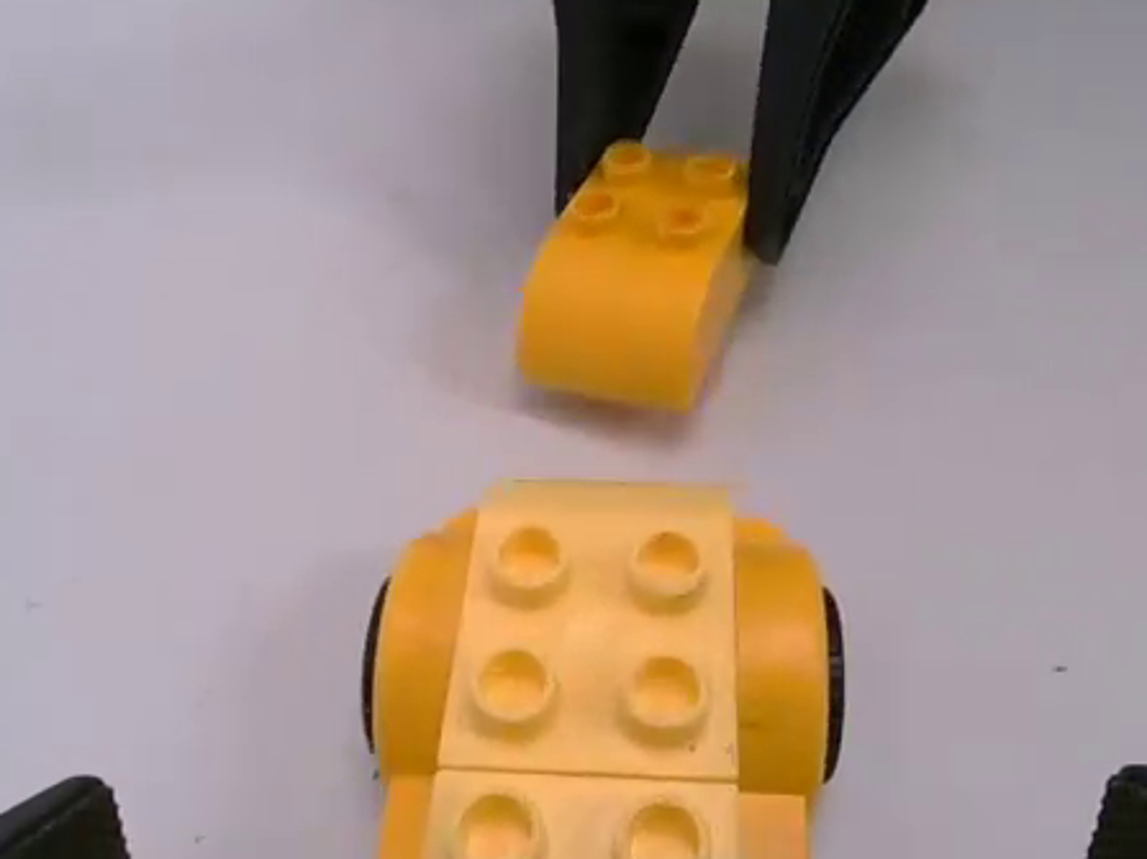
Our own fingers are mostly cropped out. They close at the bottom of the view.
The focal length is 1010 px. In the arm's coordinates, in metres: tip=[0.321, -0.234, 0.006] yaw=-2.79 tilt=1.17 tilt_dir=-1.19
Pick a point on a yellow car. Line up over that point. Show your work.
Yellow car: at (573, 778)
Going straight down, the gripper lands at: (615, 845)
Gap right in the image ≈ -0.005 m
Gap up in the image ≈ 0.007 m
Image right, in the arm's axes = (cos(yaw), sin(yaw)) = (cos(-2.79), sin(-2.79)) = (-0.939, -0.344)
Image up, in the arm's axes = (-sin(yaw), cos(yaw)) = (0.344, -0.939)
Move = gap right × image right + gap up × image up = -0.005 × (-0.939, -0.344) + 0.007 × (0.344, -0.939) = (0.007, -0.005) m
New position = tip + move = (0.321, -0.234) + (0.007, -0.005) = (0.328, -0.239) m
Length of the move = √(0.007² + (-0.005)²) = 0.009 m
Lined up before moving (within 0.02 m)? 0.009 < 0.02, so yes
